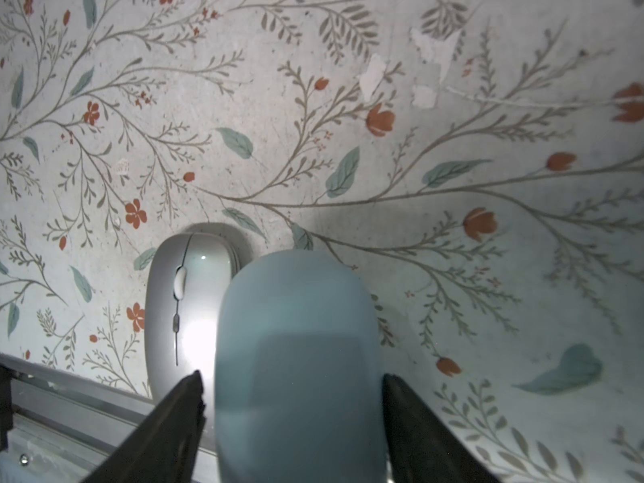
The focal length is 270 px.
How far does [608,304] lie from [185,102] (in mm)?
207

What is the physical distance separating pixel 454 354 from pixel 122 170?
20.9 centimetres

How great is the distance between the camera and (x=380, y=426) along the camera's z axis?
0.09 m

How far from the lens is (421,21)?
4.52 inches

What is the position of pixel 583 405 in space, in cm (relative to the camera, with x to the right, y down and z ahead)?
(9.5, 5.6, 11.1)

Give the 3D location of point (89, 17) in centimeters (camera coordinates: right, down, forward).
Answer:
(-15.5, -13.9, 16.2)

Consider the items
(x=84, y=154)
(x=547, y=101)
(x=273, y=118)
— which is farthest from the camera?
(x=84, y=154)

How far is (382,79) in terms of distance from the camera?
0.394 ft

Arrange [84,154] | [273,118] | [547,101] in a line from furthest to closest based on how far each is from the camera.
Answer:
[84,154], [273,118], [547,101]

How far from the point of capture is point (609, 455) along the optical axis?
0.11 metres

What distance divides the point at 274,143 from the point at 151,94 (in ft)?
0.29

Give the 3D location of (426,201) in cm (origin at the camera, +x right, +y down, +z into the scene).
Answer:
(4.3, -1.6, 11.9)

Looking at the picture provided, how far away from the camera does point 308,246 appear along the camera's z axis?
13.4 cm

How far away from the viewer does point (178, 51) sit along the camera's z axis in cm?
14.6

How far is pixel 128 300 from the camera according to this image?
0.17m

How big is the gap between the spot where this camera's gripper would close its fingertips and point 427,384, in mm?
62

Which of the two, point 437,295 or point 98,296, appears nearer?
point 437,295

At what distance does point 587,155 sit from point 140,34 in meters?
0.23

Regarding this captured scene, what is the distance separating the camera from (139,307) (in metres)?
0.17

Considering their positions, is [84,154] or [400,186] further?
[84,154]

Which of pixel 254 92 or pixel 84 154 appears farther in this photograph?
pixel 84 154

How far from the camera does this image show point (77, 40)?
0.544 feet

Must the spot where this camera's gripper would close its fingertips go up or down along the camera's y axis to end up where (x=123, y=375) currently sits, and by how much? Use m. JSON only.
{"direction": "down", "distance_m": 0.037}

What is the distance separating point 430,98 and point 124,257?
19.4 centimetres

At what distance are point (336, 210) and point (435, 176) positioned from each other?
0.143 ft

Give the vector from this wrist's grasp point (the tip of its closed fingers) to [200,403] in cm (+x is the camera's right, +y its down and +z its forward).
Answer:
(-2.9, -0.2, -1.4)

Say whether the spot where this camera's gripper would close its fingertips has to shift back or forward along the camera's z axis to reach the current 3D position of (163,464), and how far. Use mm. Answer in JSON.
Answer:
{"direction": "back", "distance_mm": 36}
